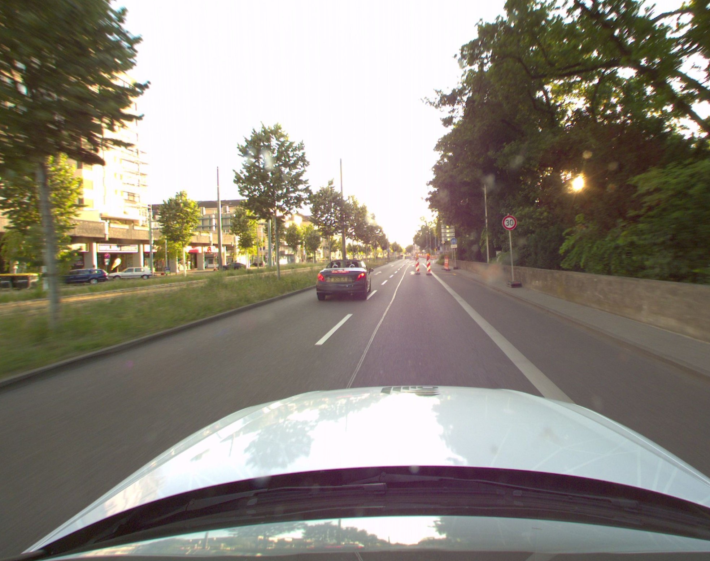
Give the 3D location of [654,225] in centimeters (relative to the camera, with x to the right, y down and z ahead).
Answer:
(640, -113, 655)

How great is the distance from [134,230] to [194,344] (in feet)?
169

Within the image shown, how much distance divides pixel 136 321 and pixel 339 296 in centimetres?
528

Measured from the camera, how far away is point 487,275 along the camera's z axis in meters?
19.9

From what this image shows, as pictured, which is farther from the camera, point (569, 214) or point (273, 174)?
point (273, 174)

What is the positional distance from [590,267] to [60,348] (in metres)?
11.1

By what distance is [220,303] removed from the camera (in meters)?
10.6

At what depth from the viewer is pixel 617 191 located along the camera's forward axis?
25.9 ft

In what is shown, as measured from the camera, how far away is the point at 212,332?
25.2 ft

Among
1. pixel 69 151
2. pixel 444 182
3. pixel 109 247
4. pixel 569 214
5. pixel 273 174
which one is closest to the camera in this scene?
pixel 69 151

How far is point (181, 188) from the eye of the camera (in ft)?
92.4

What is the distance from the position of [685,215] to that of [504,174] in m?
13.2

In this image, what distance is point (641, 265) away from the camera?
734 cm

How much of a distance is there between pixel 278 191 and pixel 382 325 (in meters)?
9.66

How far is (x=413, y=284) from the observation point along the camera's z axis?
17.5m

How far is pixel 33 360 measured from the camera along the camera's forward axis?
5.56 metres

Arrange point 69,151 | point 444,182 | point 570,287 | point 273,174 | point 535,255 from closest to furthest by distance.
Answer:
point 69,151 < point 570,287 < point 535,255 < point 273,174 < point 444,182

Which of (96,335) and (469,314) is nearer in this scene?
(96,335)

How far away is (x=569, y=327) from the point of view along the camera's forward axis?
21.3 ft

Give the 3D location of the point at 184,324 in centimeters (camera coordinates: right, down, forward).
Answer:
(-341, 87, 791)

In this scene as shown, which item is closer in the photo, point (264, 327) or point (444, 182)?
point (264, 327)

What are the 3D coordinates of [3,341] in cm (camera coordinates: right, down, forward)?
(-522, 87, 624)

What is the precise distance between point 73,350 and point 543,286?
11.7 meters
